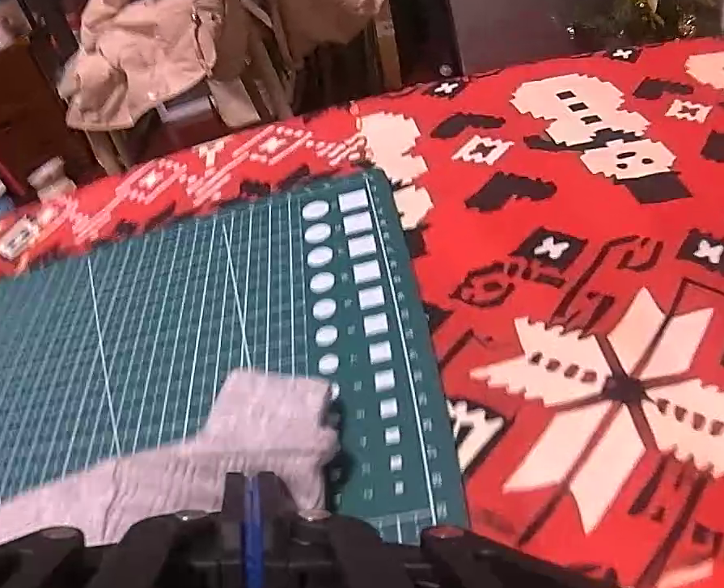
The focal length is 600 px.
Along the camera's viewing axis, the spot at pixel 59,158 is 178.0cm out.
As far as I can tell, the spot at pixel 479,252 is 24.4cm from the camera.
The distance of the spot at pixel 479,252 from the spot at pixel 471,354 is about 5.5cm.
In camera coordinates, the spot at pixel 103,99 has a depth of 91.9cm.
The spot at pixel 369,355 lies at a distance from the spot at pixel 103,99 of about 90.1cm.
